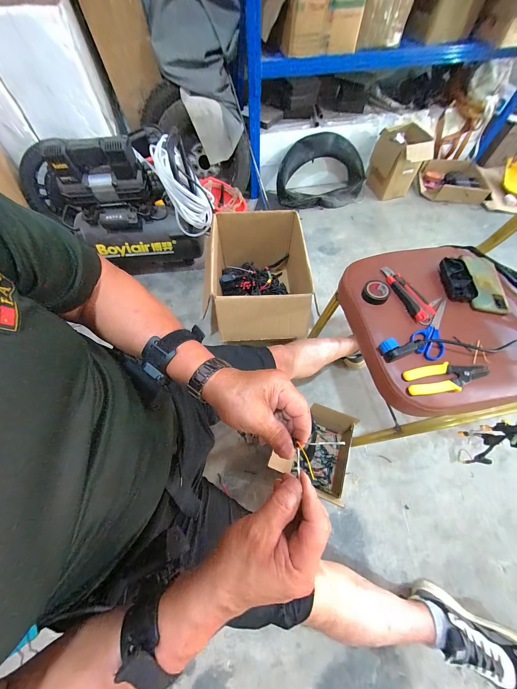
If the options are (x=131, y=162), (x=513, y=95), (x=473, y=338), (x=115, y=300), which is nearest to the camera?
(x=115, y=300)

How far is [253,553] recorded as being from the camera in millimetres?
203

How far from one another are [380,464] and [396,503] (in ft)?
0.356

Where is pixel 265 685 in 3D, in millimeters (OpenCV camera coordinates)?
(17, 783, 557)

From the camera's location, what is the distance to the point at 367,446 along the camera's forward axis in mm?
786

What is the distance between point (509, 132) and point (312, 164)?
1121mm

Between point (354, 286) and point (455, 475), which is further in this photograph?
point (455, 475)

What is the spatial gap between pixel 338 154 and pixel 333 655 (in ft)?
6.124

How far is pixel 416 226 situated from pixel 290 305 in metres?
1.078

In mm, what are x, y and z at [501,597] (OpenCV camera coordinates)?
(611, 638, 610)

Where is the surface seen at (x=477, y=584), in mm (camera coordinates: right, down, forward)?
(566, 621, 627)

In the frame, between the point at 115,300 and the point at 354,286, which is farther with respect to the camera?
the point at 354,286

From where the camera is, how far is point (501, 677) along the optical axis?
1.490 ft

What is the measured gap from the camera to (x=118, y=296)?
0.292 m

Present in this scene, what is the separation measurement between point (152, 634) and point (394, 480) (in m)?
0.769

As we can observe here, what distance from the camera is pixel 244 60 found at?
38.75 inches

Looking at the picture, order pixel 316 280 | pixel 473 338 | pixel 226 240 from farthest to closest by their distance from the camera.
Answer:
1. pixel 316 280
2. pixel 226 240
3. pixel 473 338

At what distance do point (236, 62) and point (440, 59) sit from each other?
0.891m

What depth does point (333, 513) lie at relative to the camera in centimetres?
70.7

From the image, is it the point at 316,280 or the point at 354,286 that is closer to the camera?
the point at 354,286

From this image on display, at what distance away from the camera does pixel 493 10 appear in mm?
930

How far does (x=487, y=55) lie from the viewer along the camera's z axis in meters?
1.087

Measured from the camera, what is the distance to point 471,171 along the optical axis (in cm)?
142.2
